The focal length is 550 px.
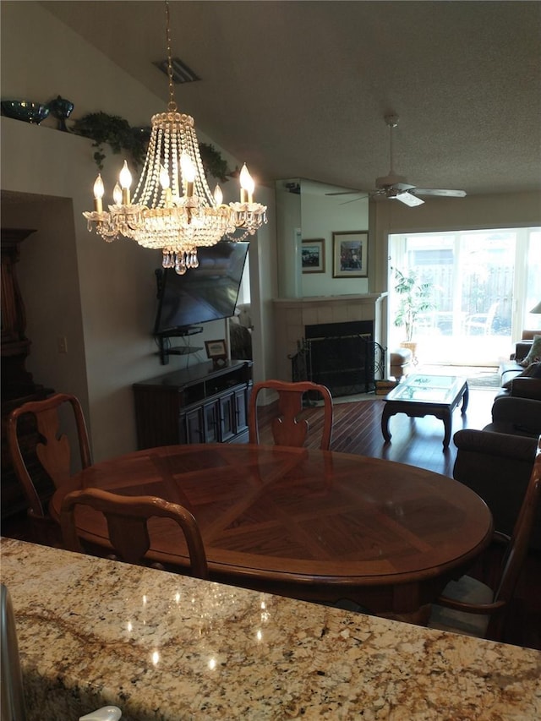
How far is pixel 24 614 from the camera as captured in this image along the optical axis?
0.91 meters

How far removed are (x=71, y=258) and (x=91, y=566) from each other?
3036 mm

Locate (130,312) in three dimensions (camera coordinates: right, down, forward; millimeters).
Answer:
(-1069, -368, 4215)

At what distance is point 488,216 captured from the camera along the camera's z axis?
7055 millimetres

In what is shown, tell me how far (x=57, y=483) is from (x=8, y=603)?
6.05 ft

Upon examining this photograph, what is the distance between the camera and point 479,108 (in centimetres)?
441

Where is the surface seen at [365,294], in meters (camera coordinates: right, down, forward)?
(1.25, -0.87, 7.24)

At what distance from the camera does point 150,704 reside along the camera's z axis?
0.71 metres

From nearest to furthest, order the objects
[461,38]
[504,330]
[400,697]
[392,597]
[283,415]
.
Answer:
[400,697] → [392,597] → [283,415] → [461,38] → [504,330]

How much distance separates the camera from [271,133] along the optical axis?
5.20 m

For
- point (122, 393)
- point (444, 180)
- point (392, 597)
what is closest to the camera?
point (392, 597)

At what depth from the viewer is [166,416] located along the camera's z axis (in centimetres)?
418

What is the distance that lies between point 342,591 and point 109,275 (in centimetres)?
307

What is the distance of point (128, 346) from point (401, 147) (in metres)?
3.22

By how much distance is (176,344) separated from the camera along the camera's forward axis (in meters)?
4.84

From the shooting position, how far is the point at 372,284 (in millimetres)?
7637

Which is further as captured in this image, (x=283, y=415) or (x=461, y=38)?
(x=461, y=38)

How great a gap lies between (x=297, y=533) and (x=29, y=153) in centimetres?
280

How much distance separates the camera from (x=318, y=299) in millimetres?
6789

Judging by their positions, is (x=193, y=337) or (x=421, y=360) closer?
(x=193, y=337)

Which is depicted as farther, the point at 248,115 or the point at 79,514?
the point at 248,115

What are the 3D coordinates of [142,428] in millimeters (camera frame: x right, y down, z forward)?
(-992, 524, 4273)

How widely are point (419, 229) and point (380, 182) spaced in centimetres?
311
